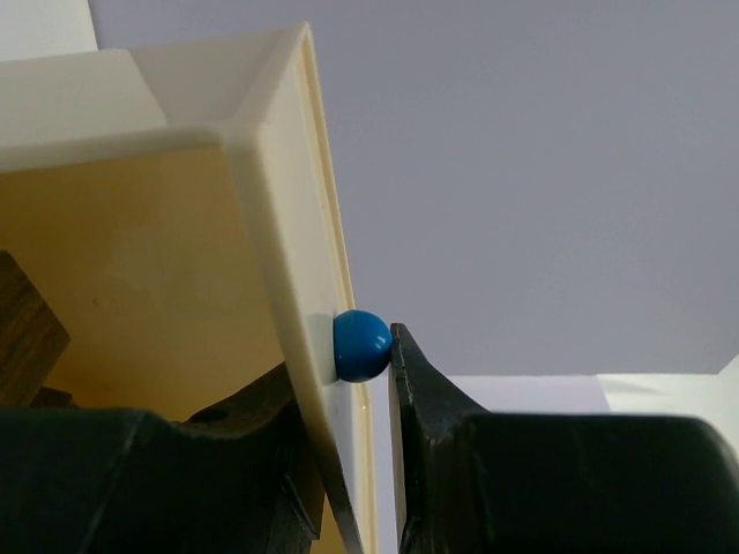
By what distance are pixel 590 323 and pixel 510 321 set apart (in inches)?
5.87

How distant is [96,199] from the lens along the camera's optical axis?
0.487ft

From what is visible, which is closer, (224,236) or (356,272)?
(224,236)

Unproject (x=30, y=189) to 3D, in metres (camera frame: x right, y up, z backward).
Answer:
(-0.113, 0.027, -0.146)

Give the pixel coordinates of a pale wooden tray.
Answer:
[271,151]

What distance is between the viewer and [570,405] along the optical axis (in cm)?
85.5

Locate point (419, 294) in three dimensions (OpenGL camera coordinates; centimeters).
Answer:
(6.4, -3.2, -70.8)

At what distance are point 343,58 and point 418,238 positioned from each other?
0.26 m

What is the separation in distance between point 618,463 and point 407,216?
58.1cm

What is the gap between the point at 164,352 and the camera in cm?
18.2

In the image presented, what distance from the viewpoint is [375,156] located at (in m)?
0.54

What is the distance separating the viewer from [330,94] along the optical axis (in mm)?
484

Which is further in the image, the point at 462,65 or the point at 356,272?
the point at 356,272

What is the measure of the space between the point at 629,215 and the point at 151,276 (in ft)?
2.11

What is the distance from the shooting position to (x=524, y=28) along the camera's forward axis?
1.506ft

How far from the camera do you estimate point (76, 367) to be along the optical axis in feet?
0.61

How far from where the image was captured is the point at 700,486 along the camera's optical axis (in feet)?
0.10

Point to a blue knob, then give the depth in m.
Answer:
(360, 344), 0.121 m

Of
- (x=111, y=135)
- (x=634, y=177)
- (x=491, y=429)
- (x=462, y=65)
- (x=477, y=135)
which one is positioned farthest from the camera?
(x=634, y=177)
